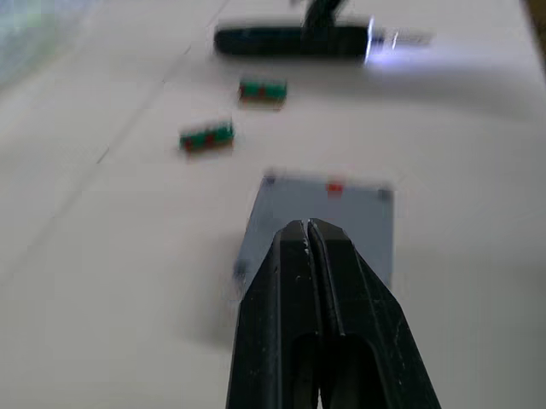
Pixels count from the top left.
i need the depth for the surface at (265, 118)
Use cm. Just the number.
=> 30.9
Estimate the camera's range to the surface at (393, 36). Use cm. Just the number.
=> 37.7
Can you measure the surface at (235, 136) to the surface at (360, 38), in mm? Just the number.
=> 170
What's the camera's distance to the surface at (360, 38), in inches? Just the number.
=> 13.3
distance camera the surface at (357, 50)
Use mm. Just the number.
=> 341
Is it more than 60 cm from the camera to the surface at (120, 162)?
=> no
